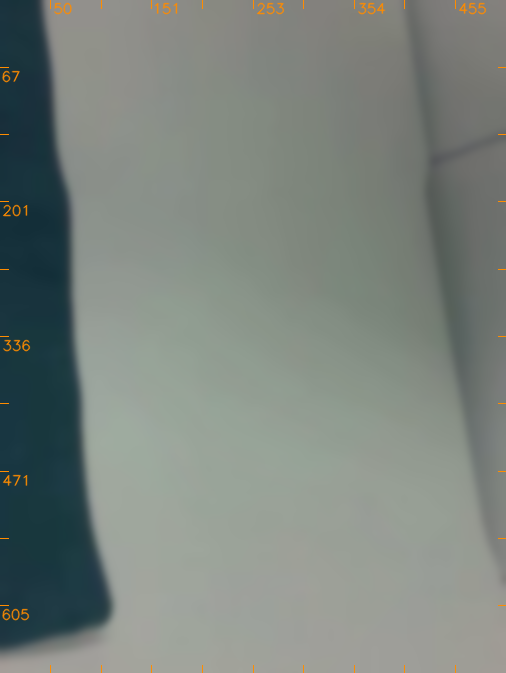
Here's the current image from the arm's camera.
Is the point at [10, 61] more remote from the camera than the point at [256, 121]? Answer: no
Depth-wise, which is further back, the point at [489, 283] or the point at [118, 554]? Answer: point at [489, 283]
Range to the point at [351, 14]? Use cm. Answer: 85.0
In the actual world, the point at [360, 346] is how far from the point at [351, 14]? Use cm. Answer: 33.3
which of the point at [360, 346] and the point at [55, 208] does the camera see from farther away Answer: point at [360, 346]
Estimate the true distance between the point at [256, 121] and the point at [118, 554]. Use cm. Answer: 34.2
